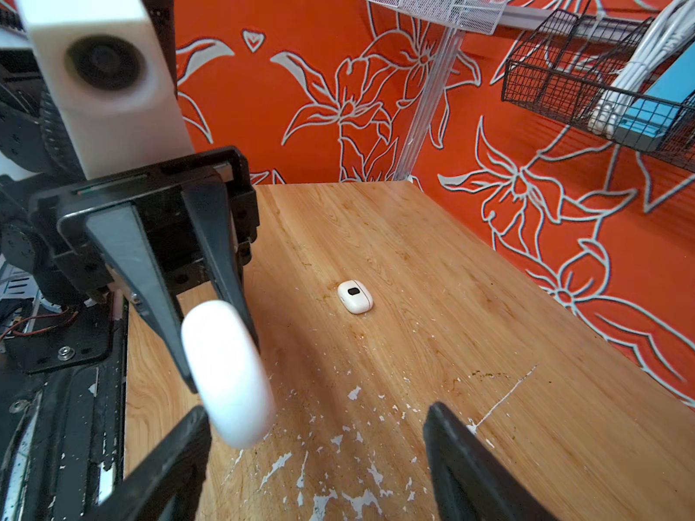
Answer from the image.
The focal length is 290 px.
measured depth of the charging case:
3.7 inches
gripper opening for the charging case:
0.9 inches
